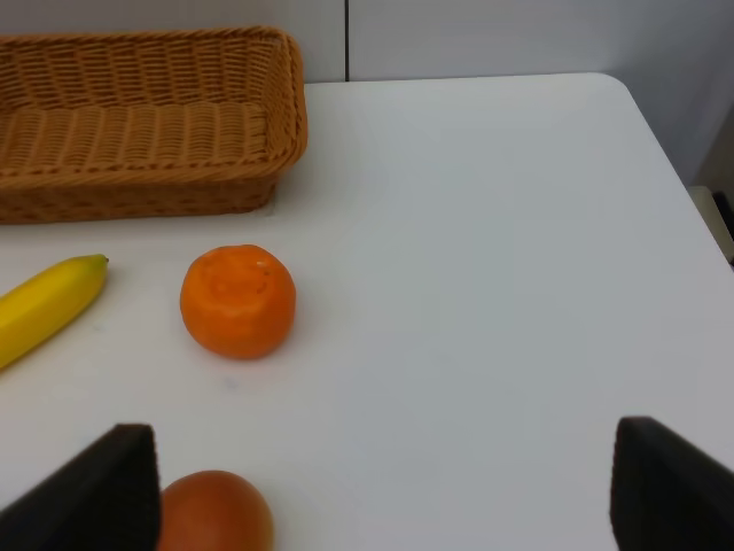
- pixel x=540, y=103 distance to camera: 64.9 cm
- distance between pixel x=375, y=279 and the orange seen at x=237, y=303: 11.9 cm
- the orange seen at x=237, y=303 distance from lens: 41.9 cm
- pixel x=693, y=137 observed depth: 75.9 cm
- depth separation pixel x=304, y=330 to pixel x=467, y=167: 11.9 cm
